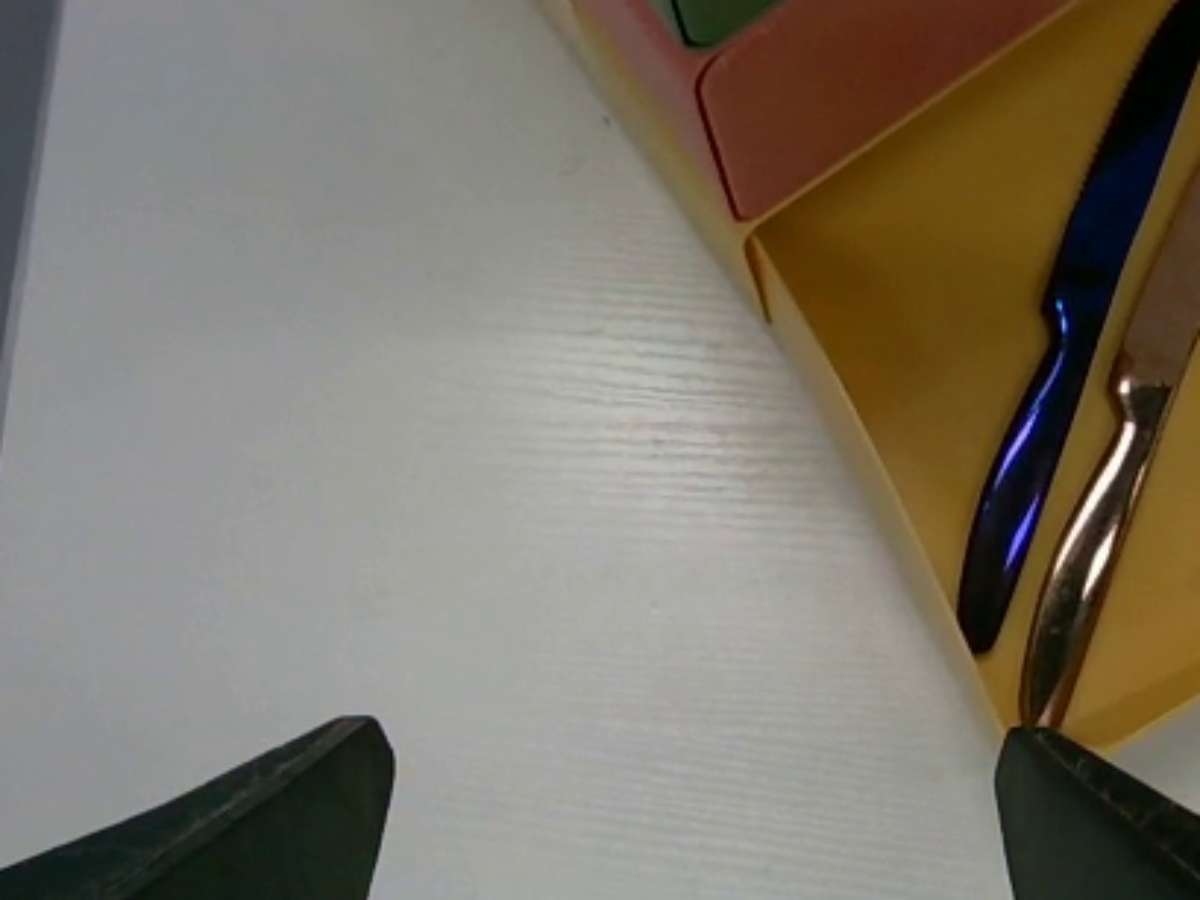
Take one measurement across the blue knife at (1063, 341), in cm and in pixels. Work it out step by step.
Real size: about 19.9 cm
Opposite edges: (962, 635), (1180, 3)
Size in the image = sqrt((1180 - 962)^2 + (635 - 3)^2) = 669 px
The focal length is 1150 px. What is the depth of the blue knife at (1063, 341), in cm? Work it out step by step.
Depth = focal length * real size / size in the image = 1150 * 19.9 / 669 = 34.2 cm
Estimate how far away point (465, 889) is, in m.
0.343
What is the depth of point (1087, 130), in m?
0.340
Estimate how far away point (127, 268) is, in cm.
38.0
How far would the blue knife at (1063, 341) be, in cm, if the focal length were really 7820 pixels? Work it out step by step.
Depth = focal length * real size / size in the image = 7820 * 19.9 / 669 = 232.6 cm
